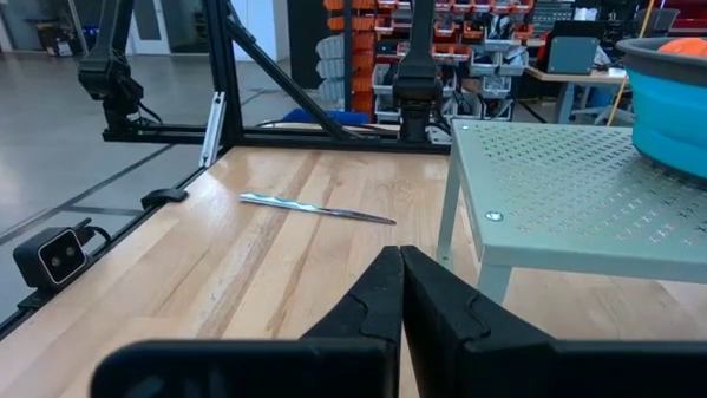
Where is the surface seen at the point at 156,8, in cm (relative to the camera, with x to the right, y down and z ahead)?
(-253.0, -244.1, 491.1)

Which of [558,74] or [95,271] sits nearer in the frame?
[95,271]

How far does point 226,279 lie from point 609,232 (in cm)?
34.3

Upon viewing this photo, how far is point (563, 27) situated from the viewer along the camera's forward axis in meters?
1.982

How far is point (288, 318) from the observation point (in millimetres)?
351

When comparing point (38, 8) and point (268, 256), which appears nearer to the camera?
point (268, 256)

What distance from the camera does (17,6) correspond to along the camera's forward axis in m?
4.935

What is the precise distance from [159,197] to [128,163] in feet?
8.778

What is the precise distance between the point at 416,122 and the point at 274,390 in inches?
28.20

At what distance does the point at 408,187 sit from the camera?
0.603m

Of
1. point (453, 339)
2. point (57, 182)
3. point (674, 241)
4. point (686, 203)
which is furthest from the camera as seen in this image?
point (57, 182)

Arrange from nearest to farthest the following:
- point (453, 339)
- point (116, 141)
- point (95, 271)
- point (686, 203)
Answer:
1. point (453, 339)
2. point (686, 203)
3. point (95, 271)
4. point (116, 141)

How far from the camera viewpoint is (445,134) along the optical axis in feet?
2.462

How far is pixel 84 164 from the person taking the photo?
2795 millimetres

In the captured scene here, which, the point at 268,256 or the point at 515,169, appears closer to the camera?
the point at 515,169

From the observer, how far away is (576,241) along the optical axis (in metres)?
0.188

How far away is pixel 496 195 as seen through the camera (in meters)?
0.233

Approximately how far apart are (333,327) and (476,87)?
7.854 ft

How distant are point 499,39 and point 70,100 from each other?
183.82 inches

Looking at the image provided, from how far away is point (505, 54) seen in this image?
209.2 centimetres

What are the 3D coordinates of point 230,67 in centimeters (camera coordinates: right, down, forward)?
(-22.4, -23.9, 70.0)

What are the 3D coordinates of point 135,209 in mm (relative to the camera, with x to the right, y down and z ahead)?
(-1248, 61, 2202)

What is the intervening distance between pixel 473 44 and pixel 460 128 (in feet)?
6.652
